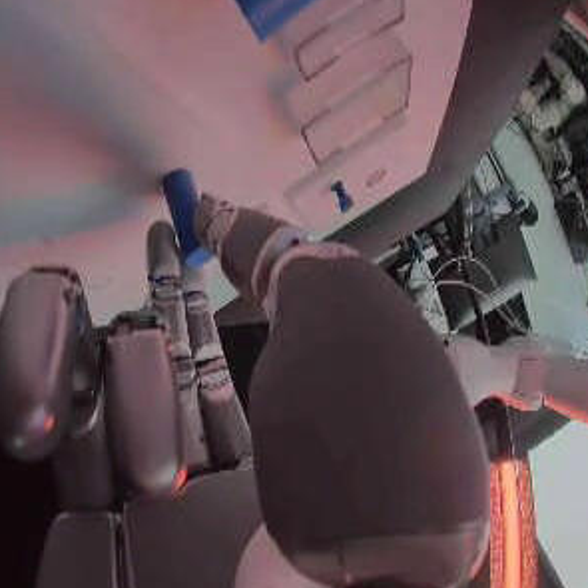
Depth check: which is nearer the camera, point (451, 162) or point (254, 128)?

point (254, 128)

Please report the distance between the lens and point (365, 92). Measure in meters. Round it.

0.13

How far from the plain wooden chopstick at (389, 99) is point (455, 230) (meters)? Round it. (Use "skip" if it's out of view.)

skip

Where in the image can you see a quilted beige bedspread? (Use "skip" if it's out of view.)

skip

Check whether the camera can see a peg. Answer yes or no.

yes

